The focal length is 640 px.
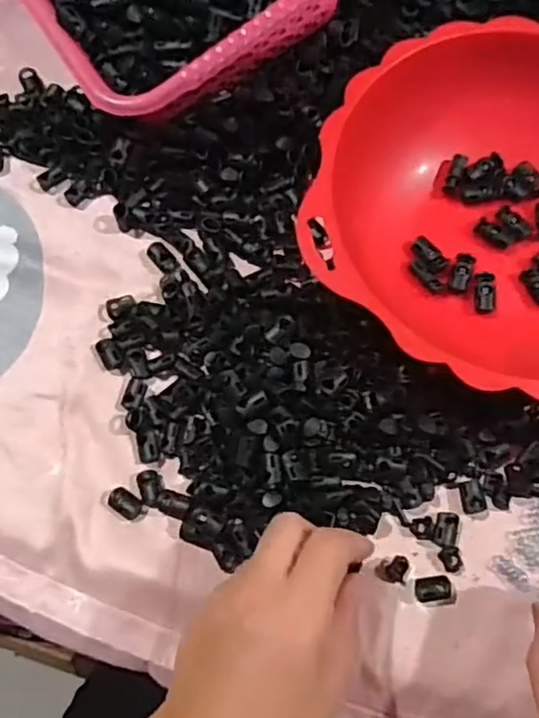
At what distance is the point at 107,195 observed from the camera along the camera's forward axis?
461 mm

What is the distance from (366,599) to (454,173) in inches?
11.41

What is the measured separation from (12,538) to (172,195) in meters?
0.249

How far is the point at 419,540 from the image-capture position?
0.385 m

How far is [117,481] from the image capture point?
39.7 centimetres

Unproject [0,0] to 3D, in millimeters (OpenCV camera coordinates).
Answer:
(-211, -280, 507)

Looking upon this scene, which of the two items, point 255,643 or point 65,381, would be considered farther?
point 65,381

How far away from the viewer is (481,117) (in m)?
0.447

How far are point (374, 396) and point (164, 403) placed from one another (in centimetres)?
13.2

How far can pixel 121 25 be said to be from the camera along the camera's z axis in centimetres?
41.4

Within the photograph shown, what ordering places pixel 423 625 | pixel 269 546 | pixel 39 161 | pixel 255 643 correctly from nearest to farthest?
pixel 255 643, pixel 269 546, pixel 423 625, pixel 39 161

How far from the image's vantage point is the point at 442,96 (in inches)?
17.21

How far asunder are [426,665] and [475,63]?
378mm

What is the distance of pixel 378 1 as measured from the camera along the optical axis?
1.593 feet

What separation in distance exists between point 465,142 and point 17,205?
31.8cm

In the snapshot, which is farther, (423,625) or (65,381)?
(65,381)

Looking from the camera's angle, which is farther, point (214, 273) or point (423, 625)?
point (214, 273)

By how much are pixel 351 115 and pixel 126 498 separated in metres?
0.272

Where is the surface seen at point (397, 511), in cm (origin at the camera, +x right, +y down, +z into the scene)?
(7.6, 9.1, 38.4)

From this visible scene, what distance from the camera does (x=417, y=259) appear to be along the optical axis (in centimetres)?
43.3

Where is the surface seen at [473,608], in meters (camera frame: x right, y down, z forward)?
(0.118, 0.145, 0.374)

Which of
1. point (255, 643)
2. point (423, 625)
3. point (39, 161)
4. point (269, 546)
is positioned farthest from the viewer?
point (39, 161)

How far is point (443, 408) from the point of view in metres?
0.399
